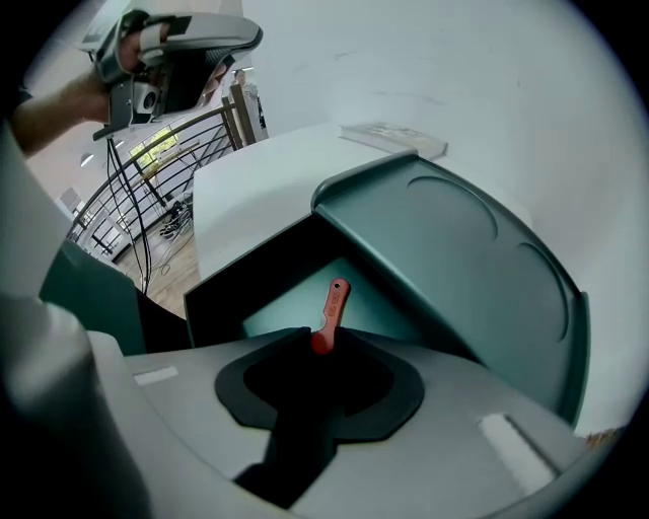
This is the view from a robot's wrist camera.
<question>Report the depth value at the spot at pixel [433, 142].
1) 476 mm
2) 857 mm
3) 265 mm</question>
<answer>3)</answer>
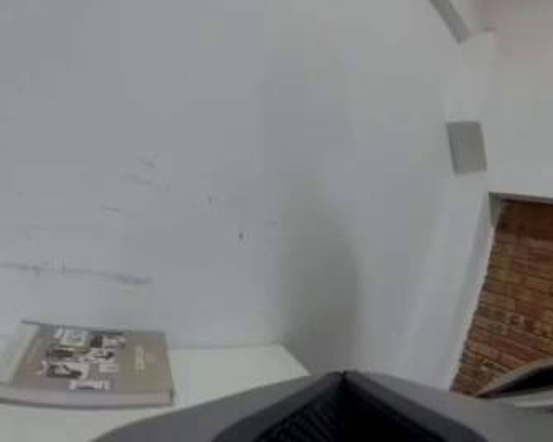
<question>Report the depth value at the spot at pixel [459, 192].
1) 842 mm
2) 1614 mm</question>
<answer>1)</answer>
